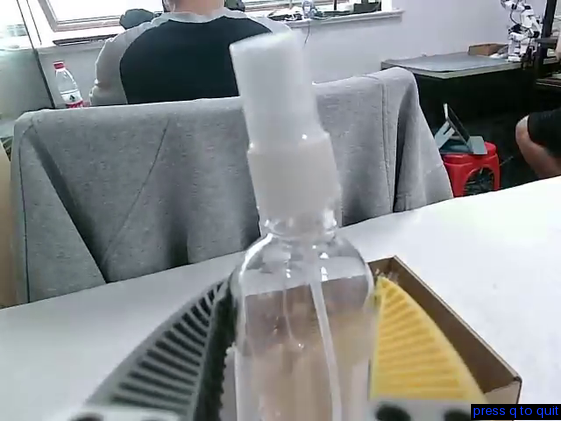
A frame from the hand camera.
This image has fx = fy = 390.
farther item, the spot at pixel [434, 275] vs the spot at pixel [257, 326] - The spot at pixel [434, 275].
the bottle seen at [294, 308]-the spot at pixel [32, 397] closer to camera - The bottle seen at [294, 308].
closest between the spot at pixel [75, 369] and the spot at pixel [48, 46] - The spot at pixel [75, 369].
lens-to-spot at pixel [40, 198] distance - 19.0 inches.
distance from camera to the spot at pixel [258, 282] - 4.2 inches.
